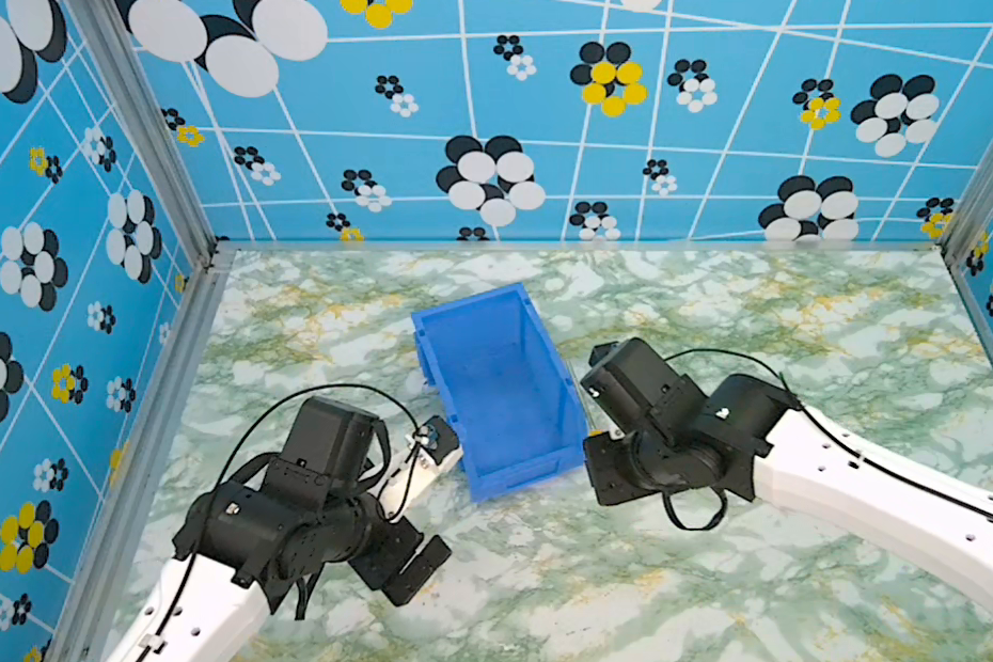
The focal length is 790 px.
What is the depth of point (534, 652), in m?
0.85
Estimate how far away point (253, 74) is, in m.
1.04
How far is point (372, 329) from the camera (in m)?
1.13
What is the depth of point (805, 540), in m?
0.92
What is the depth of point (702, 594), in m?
0.89
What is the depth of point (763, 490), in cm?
55.8
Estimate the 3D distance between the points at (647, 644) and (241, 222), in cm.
86.3
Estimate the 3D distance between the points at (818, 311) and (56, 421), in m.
1.00
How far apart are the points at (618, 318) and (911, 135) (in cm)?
48.4
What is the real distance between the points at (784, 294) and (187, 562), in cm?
91.5
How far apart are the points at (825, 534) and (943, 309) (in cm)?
42.7
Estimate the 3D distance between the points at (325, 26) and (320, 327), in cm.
40.7
